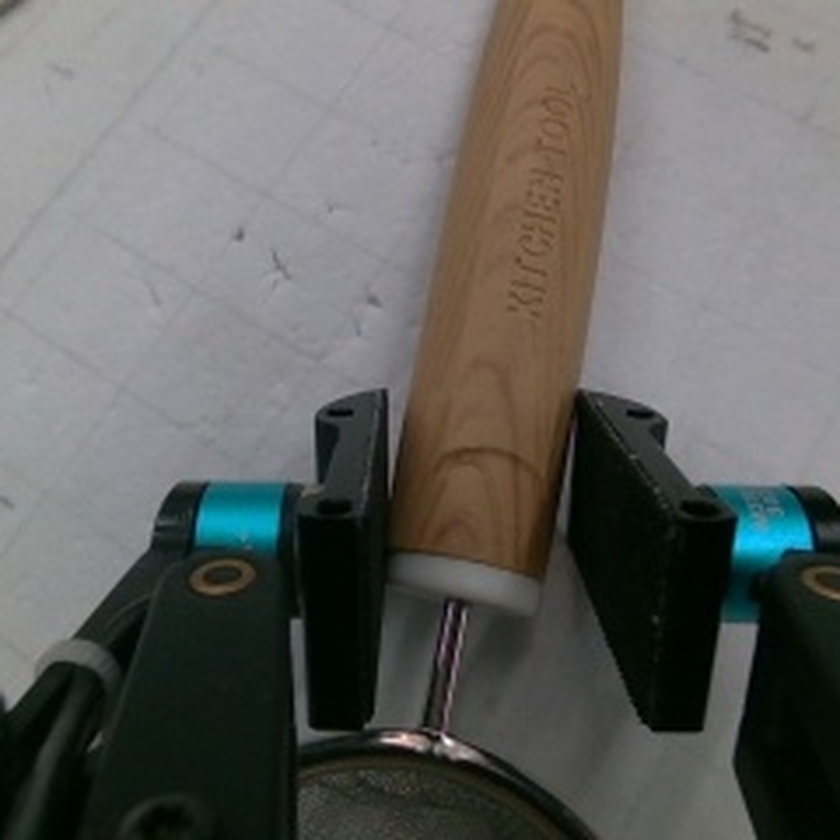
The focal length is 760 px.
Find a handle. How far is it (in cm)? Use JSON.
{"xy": [477, 467], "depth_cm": 7.9}
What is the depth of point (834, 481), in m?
0.11
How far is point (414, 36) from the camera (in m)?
0.14
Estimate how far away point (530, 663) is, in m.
0.10
